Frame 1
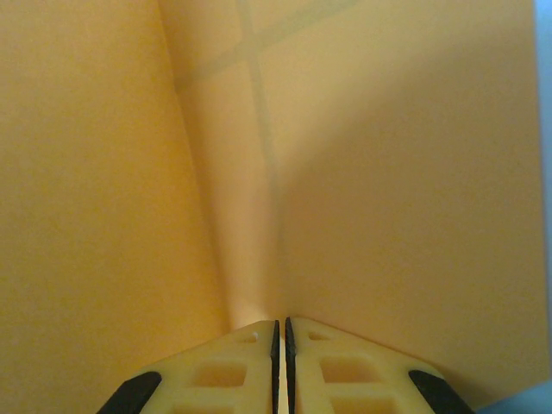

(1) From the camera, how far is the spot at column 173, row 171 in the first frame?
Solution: ~10.7cm
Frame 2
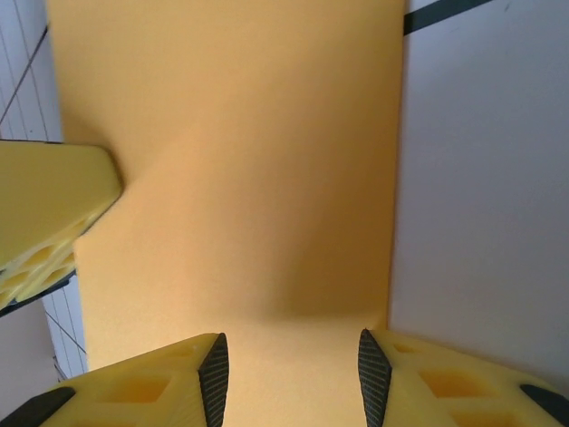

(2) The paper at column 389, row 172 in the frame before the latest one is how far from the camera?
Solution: ~6.3cm
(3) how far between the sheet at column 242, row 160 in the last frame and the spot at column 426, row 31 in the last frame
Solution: ~5.4cm
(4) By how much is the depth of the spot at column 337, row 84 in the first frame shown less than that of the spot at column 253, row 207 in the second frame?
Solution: 3.4cm
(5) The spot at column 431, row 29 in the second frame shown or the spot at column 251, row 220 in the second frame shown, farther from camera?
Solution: the spot at column 251, row 220 in the second frame shown
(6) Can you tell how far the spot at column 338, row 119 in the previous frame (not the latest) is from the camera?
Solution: ~6.9cm
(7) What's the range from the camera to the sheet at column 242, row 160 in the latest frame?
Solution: ~10.0cm
